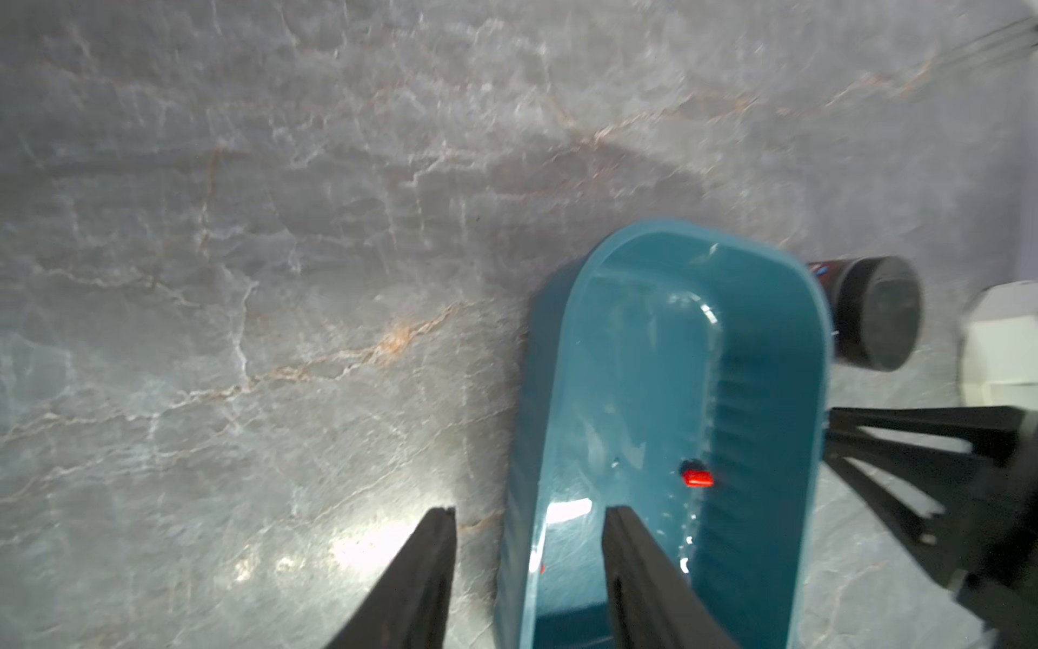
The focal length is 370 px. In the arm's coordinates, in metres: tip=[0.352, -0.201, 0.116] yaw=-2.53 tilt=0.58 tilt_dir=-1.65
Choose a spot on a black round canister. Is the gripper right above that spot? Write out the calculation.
Black round canister: pixel (876, 311)
Spot straight below the gripper: (447, 418)
Gap right in the picture ≈ 0.251 m
Gap up in the picture ≈ 0.050 m
Picture right, in the arm's axes = (cos(yaw), sin(yaw)) = (cos(-2.53), sin(-2.53)) = (-0.819, -0.574)
Picture up, in the arm's axes = (-sin(yaw), cos(yaw)) = (0.574, -0.819)
Move = gap right × picture right + gap up × picture up = 0.251 × (-0.819, -0.574) + 0.050 × (0.574, -0.819) = (-0.177, -0.185) m
Goal = tip + move = (0.352, -0.201) + (-0.177, -0.185) = (0.175, -0.386) m
Distance to move = √((-0.177)² + (-0.185)²) = 0.256 m
Lined up (within 0.02 m)? 0.256 ≥ 0.02, so no
